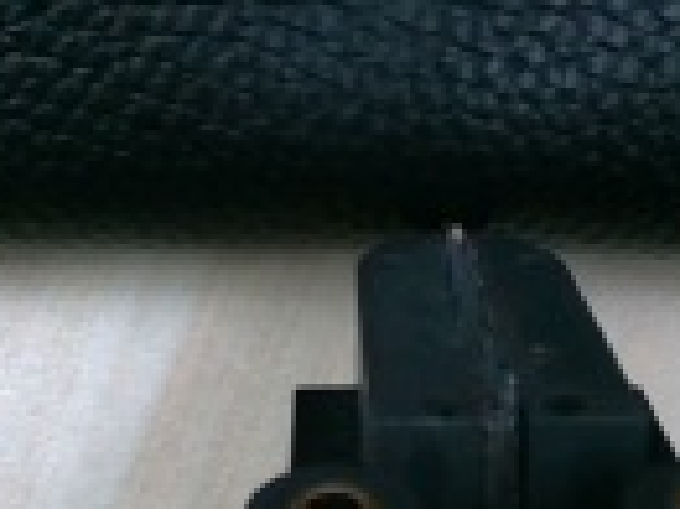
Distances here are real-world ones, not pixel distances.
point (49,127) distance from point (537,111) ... 4.5 centimeters
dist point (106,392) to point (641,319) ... 5.6 centimeters
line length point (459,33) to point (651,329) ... 4.2 centimeters
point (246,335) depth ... 11.6 centimeters
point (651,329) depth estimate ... 11.9 centimeters
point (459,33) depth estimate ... 9.6 centimeters
